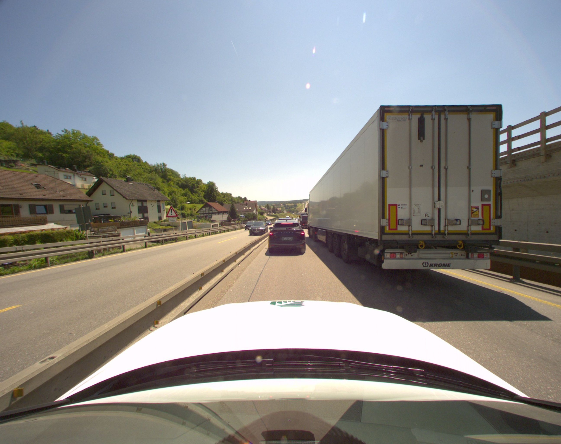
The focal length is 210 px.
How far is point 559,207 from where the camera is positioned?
7.94m

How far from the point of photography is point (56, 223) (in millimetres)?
27791

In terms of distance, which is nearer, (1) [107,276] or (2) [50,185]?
(1) [107,276]

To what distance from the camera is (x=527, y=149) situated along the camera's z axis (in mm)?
7993

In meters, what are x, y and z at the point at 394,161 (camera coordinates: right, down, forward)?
(2.25, -1.19, 4.29)

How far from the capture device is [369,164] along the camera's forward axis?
5.16 metres

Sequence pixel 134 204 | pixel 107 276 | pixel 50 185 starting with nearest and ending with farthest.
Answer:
1. pixel 107 276
2. pixel 50 185
3. pixel 134 204

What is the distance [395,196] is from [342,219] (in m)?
3.38

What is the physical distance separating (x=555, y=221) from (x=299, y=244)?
9.94 metres

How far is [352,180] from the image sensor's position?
6479 millimetres

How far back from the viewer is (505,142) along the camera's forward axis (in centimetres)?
429

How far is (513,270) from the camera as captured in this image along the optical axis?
5391mm

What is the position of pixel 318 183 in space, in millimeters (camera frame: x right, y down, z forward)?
(2120, -2294, 13109)

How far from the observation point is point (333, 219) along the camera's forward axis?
916cm

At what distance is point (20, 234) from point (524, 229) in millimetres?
43751

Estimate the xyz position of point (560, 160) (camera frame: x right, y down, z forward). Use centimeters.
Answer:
(931, -198, 706)

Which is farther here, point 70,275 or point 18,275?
point 18,275

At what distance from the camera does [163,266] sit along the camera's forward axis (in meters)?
7.74

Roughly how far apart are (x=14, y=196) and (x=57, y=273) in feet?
94.7

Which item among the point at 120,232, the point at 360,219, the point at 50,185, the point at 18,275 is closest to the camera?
the point at 360,219

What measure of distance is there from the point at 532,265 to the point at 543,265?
218 millimetres

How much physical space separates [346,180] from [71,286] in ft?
27.5

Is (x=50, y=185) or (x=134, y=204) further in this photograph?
(x=134, y=204)
